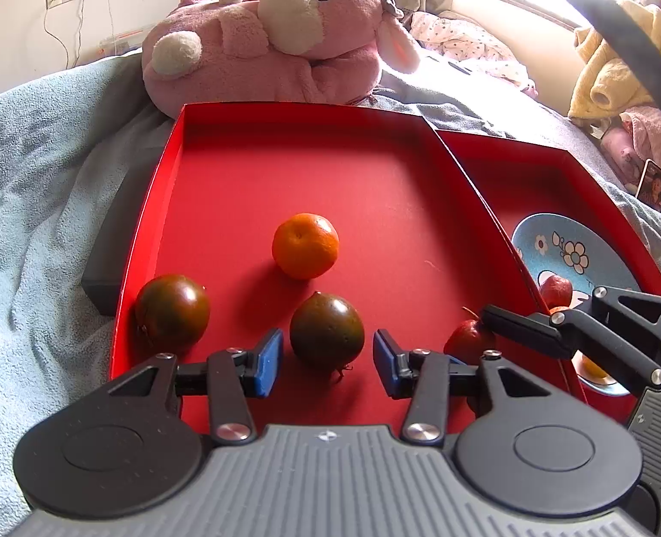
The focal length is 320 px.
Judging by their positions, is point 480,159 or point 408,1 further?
point 408,1

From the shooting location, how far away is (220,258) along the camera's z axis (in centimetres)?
19.4

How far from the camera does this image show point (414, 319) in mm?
191

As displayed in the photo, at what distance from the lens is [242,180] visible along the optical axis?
237 mm

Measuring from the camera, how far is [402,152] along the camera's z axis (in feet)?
0.963

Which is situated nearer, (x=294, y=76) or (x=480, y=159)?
(x=480, y=159)

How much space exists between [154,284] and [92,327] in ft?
0.320

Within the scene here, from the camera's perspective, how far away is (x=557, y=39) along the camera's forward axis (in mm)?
1143

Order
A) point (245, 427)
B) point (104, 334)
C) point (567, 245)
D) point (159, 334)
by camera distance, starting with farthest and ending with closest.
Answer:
point (567, 245) > point (104, 334) > point (159, 334) > point (245, 427)

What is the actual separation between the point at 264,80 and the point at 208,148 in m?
0.155

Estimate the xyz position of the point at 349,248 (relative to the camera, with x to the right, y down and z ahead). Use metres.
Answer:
(0.013, -0.014, 0.216)

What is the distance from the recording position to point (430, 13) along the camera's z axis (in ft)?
4.959

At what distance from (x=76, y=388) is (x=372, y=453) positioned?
0.194m

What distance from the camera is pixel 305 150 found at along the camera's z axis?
0.269 metres

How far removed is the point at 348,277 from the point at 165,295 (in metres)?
0.110

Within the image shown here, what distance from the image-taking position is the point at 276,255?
18.3 centimetres

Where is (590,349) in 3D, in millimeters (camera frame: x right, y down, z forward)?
(120, 38, 108)

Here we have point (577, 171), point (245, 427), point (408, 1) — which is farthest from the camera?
point (408, 1)

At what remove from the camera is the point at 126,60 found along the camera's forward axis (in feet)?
1.095

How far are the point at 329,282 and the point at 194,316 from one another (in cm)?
8.5

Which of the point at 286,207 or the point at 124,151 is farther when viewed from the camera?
the point at 124,151

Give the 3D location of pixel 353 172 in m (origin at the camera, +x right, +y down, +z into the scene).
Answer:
(0.020, -0.081, 0.263)

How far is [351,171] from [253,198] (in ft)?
0.288
